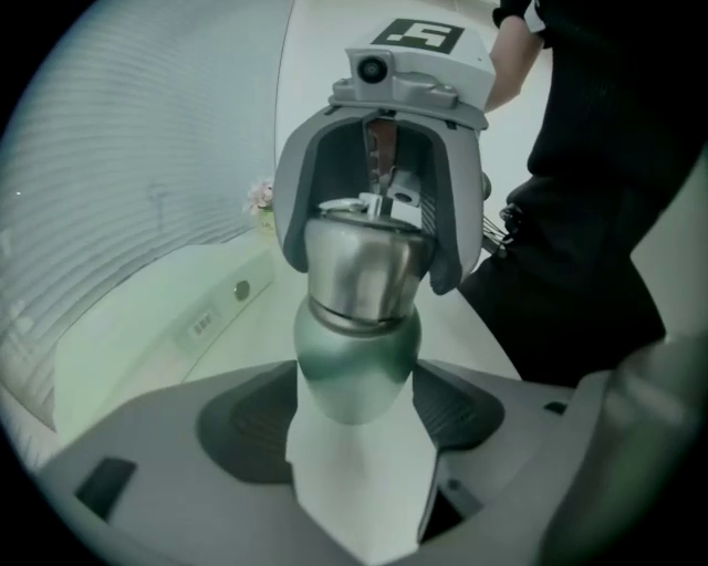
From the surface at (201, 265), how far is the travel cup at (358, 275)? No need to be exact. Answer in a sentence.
The distance of the surface at (201, 265) from the travel cup at (358, 275) is about 252 millimeters.
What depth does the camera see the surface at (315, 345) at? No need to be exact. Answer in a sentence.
The surface at (315, 345) is at a depth of 65 millimeters.
